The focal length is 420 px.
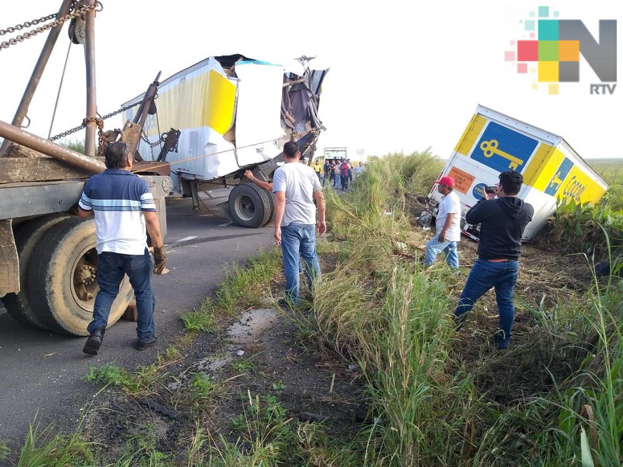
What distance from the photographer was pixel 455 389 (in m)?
2.45

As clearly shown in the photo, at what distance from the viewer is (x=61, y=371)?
3.10 m

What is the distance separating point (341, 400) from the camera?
8.84ft

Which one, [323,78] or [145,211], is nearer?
[145,211]

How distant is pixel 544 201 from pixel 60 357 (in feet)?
25.2

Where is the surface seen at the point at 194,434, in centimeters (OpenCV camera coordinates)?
(-66, 114, 238)

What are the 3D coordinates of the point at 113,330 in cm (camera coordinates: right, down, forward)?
(-182, 89, 387)

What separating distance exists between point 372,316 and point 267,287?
5.86ft

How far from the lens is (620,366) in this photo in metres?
1.86

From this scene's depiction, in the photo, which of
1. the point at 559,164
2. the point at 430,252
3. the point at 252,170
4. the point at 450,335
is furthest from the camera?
the point at 252,170

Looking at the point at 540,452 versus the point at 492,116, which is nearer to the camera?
the point at 540,452

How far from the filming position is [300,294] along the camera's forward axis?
4477 mm

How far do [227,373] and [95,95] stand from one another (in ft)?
9.93

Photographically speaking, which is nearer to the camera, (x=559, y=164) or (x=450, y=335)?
(x=450, y=335)

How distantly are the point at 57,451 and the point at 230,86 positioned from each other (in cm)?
692

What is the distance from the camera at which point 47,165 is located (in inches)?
134

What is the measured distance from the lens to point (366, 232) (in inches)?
256

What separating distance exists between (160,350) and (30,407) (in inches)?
38.7

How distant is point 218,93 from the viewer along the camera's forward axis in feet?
26.0

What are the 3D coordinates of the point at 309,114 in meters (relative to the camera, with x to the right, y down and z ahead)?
(-0.05, -2.94, 10.45)

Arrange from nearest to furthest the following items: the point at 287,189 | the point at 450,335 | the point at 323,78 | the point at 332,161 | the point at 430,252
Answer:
1. the point at 450,335
2. the point at 287,189
3. the point at 430,252
4. the point at 323,78
5. the point at 332,161

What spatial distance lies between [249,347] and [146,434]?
1137mm

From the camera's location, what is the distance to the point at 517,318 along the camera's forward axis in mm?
4105
